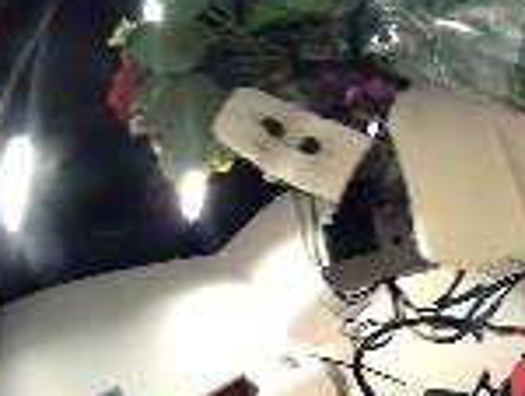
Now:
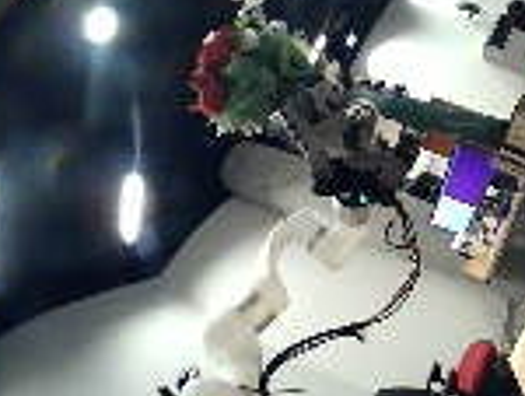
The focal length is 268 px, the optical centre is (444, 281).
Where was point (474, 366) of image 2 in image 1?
out of view
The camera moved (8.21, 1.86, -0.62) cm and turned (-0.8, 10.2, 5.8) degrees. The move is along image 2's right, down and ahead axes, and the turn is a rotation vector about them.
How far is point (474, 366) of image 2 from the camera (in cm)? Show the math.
In image 1: out of view, so can't triangulate
Depth by eye ≈ 177.1 cm
